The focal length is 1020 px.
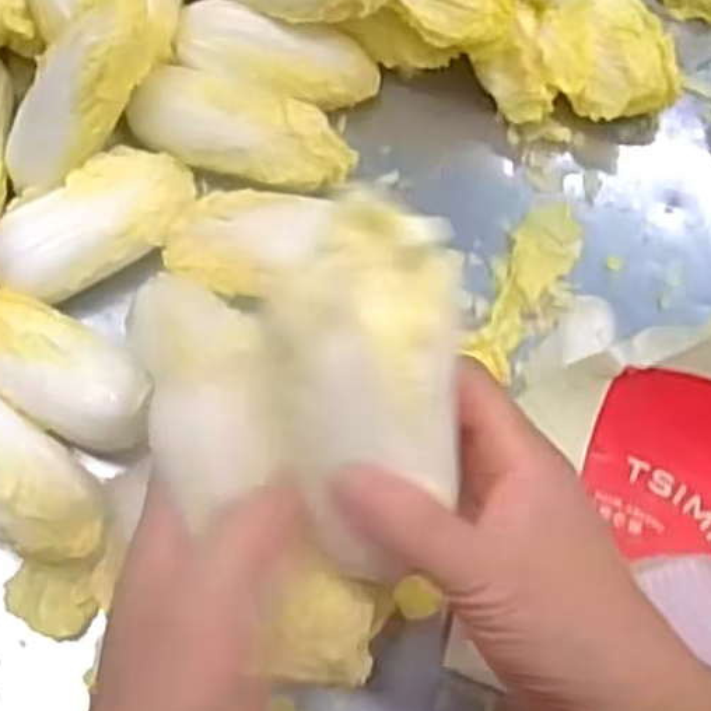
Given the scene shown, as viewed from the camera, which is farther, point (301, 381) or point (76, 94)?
point (76, 94)

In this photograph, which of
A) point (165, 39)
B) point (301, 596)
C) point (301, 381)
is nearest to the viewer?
point (301, 381)

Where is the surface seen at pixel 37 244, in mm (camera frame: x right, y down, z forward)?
(-153, -54, 491)

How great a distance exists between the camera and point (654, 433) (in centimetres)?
49.0

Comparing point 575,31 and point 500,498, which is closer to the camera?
point 500,498

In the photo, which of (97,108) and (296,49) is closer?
(97,108)

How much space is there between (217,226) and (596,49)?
22.1 centimetres

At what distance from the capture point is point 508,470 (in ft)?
1.07

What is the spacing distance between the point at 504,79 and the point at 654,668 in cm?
34.0

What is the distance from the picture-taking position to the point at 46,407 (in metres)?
0.48

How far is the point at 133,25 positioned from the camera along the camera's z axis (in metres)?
0.48

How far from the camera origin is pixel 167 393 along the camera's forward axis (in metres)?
0.33

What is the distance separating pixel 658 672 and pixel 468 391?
104 mm

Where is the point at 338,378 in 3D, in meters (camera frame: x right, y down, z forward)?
(-0.005, 0.007, 0.293)

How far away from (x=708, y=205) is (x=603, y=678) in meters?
0.33

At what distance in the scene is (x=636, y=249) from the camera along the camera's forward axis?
0.55 m

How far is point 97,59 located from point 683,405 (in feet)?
1.05

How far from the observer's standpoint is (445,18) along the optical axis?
0.51m

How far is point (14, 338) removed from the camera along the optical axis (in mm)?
481

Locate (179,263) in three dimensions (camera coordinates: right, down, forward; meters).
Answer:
(-0.090, -0.047, 0.523)

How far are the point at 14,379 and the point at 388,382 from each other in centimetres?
25.2

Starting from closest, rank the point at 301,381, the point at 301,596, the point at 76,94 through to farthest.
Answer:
the point at 301,381 < the point at 301,596 < the point at 76,94

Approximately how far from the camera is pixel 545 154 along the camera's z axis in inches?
22.39
